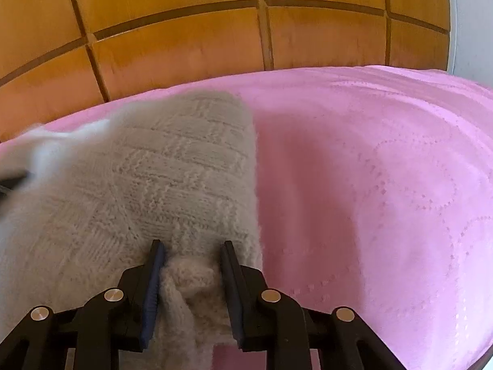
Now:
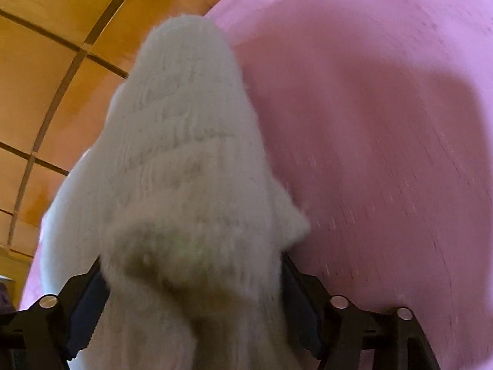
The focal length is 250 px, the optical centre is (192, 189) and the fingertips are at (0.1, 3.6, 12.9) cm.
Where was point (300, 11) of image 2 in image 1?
[290, 133]
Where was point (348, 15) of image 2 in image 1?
[327, 161]
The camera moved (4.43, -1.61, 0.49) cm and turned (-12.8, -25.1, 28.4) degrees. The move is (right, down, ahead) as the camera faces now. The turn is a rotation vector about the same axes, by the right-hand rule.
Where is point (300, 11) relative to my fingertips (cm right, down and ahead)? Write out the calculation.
Match in image 1: (290, 133)
Lens distortion: too large to triangulate
Depth ≈ 15.8 cm
Right of the camera ≈ 9.2 cm
Down from the camera ≈ -15.1 cm
Offset = (right, down, depth) - fingertips = (9.2, -15.1, 15.8) - (0.1, 3.6, 12.9) = (9.1, -18.7, 2.9) cm
Between the fingers? no
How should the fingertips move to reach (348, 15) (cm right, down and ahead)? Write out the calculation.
Match in image 1: (327, 161)
Lens distortion: too large to triangulate
Depth ≈ 11.4 cm
Right of the camera ≈ 10.6 cm
Down from the camera ≈ -11.9 cm
Offset = (right, down, depth) - fingertips = (10.6, -11.9, 11.4) - (0.1, 3.6, 12.9) = (10.5, -15.5, -1.5) cm
Between the fingers? no
